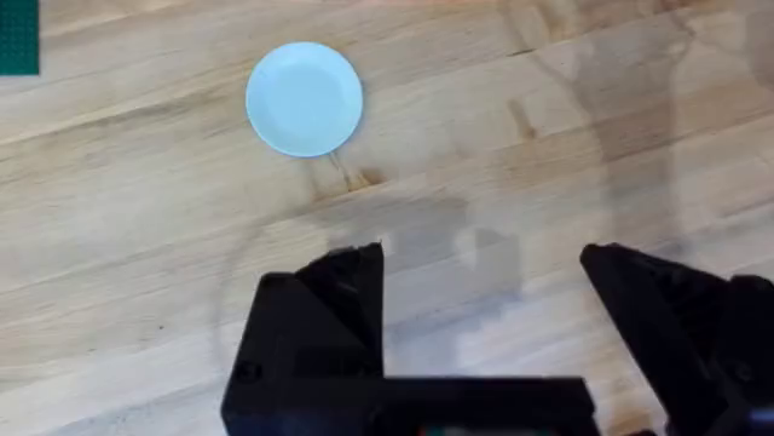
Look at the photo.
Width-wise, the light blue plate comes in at 0.114 m.
